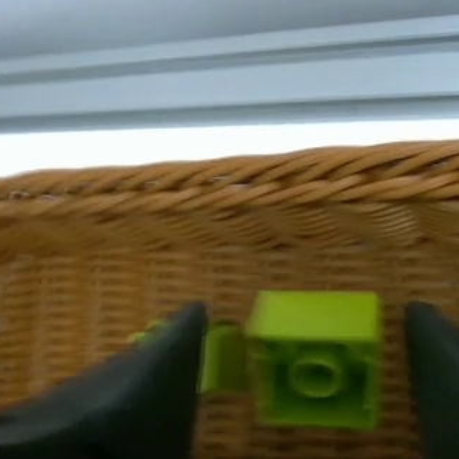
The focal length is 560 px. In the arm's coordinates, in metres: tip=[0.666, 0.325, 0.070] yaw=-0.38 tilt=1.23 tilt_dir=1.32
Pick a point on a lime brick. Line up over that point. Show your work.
Lime brick: pixel (316, 359)
Going straight down, the gripper lands at: (304, 315)
Gap right in the picture ≈ 0.005 m
Gap up in the picture ≈ -0.012 m
Picture right, in the arm's axes = (cos(yaw), sin(yaw)) = (cos(-0.38), sin(-0.38)) = (0.929, -0.371)
Picture up, in the arm's axes = (-sin(yaw), cos(yaw)) = (0.371, 0.929)
Move = gap right * picture right + gap up * picture up = 0.005 * (0.929, -0.371) + (-0.012) * (0.371, 0.929) = (0.000, -0.013) m
Target = tip + move = (0.666, 0.325) + (0.000, -0.013) = (0.666, 0.312) m
Length of the move = sqrt(0.000^2 + (-0.013)^2) = 0.013 m
Lined up before the move (within 0.02 m)? 0.013 < 0.02, so yes
